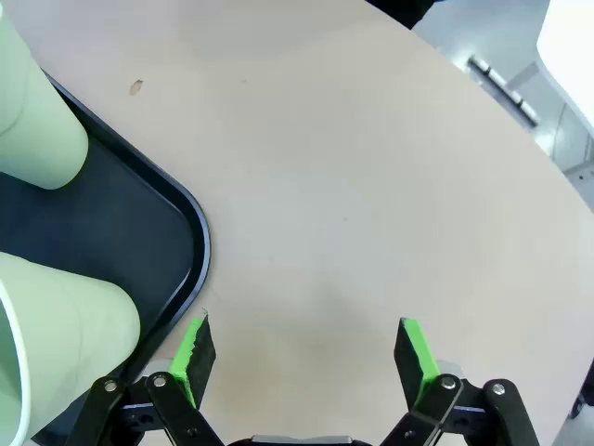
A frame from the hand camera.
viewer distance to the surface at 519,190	0.293 metres
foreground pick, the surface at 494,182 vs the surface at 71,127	the surface at 71,127
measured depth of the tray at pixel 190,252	0.243 metres
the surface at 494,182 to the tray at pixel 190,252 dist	0.283 metres
